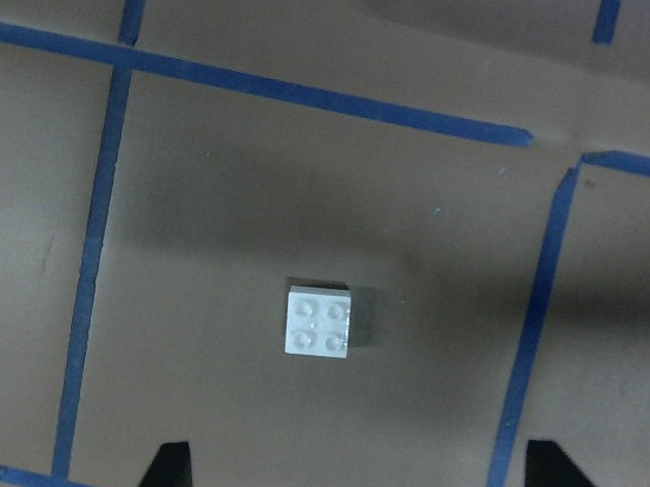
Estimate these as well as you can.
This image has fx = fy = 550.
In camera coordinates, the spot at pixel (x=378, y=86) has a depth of 0.26 meters.
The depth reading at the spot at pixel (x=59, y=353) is 0.28 meters.
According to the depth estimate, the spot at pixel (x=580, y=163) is 0.26 meters from the camera.
